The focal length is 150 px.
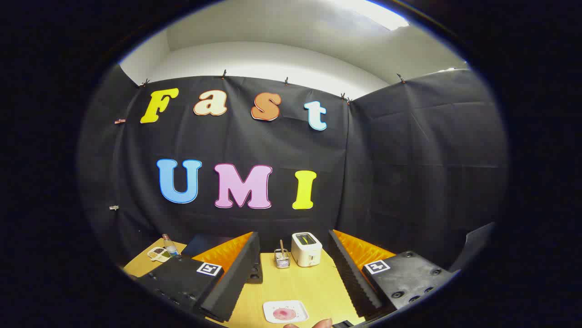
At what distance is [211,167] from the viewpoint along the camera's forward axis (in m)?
0.815

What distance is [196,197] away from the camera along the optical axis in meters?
0.769

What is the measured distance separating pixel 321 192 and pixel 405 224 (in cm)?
66.6

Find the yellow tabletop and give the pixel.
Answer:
(313, 284)

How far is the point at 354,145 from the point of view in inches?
46.04

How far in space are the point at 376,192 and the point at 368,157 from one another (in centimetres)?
31.4

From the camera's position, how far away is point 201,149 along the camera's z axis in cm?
79.5

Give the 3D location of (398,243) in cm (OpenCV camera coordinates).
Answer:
(66.4, 54.7, 67.4)

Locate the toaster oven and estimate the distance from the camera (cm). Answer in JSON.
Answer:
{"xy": [306, 248], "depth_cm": 64.1}

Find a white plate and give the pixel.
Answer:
(295, 307)

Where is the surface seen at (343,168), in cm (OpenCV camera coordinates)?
(39.8, -1.6, 117.5)

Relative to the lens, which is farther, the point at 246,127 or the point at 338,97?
the point at 338,97

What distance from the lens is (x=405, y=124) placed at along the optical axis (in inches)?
30.01

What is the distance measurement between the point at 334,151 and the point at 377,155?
0.340 meters

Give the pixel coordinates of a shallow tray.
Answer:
[158, 253]

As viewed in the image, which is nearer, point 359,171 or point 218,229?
point 218,229

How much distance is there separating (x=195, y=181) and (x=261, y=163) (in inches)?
17.68

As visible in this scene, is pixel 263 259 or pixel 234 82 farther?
pixel 234 82

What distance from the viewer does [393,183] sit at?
831 mm

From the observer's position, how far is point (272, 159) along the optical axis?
960 millimetres

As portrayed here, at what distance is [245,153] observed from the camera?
89.6 centimetres

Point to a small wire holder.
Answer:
(282,258)
